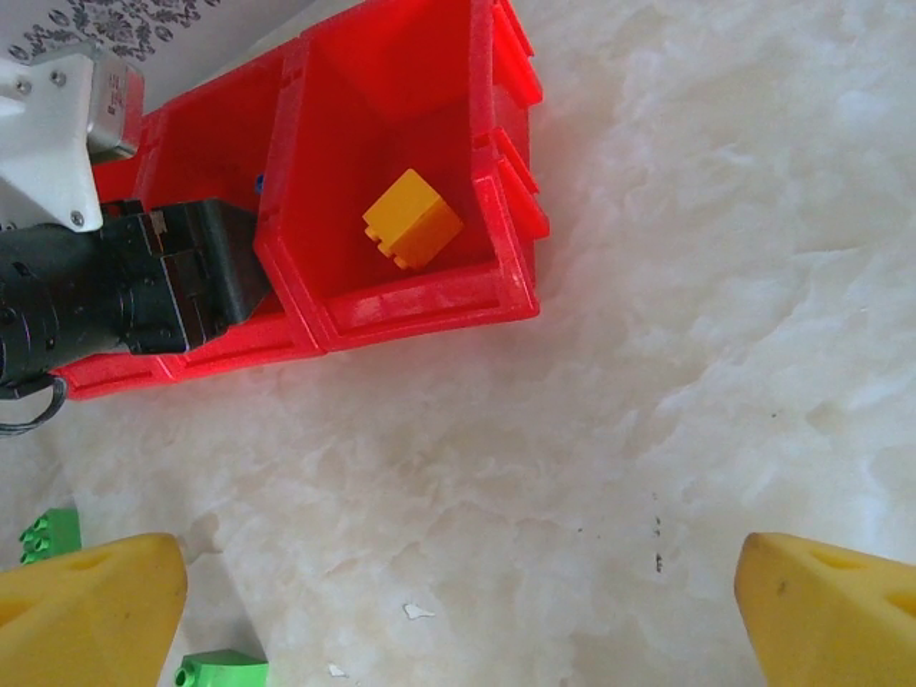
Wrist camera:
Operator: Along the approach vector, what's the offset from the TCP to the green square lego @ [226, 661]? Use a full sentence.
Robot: Along the tool axis, the green square lego @ [226, 661] sits beyond the tool tip by 11.8 cm.
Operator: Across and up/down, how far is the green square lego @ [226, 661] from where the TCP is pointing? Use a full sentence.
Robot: Pointing the fingers straight at the green square lego @ [226, 661] calls for a shift of 11.8 cm left and 19.5 cm down.
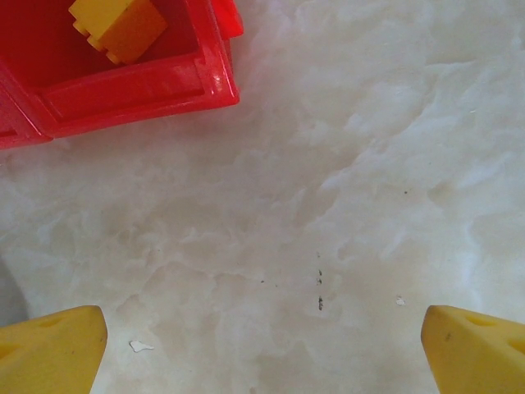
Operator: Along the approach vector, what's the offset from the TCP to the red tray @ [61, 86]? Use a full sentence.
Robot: Along the tool axis, the red tray @ [61, 86] sits beyond the tool tip by 11.3 cm.
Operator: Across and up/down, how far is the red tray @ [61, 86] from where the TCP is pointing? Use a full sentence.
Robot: Pointing the fingers straight at the red tray @ [61, 86] calls for a shift of 10.9 cm left and 5.3 cm up.
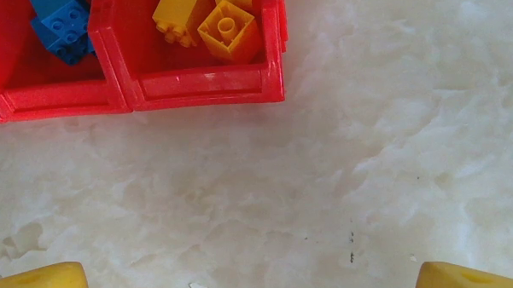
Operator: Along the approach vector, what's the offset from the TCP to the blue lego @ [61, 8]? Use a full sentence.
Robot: Along the tool axis, the blue lego @ [61, 8] sits beyond the tool tip by 21.2 cm.
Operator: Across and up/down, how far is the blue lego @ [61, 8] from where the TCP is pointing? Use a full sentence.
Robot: Pointing the fingers straight at the blue lego @ [61, 8] calls for a shift of 14.6 cm left and 6.1 cm up.
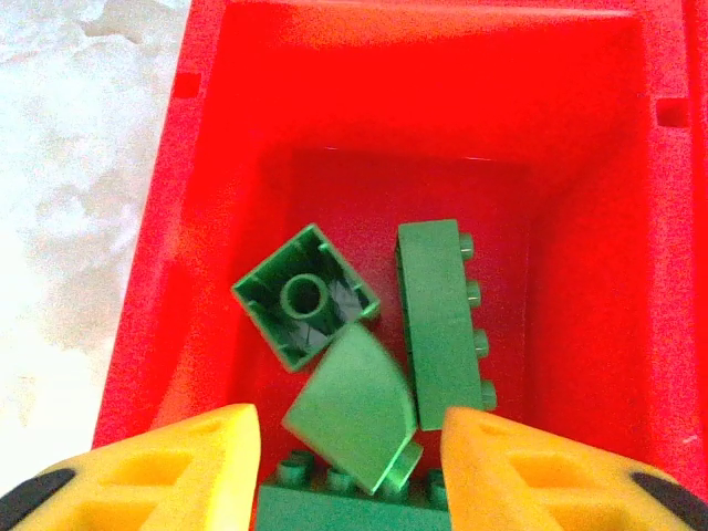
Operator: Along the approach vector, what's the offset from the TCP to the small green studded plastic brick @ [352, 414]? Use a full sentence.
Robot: Along the tool axis, the small green studded plastic brick @ [352, 414] sits beyond the tool tip by 2.0 cm.
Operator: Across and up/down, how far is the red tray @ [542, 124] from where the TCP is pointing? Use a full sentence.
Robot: Pointing the fingers straight at the red tray @ [542, 124] calls for a shift of 6.2 cm right and 5.3 cm up.
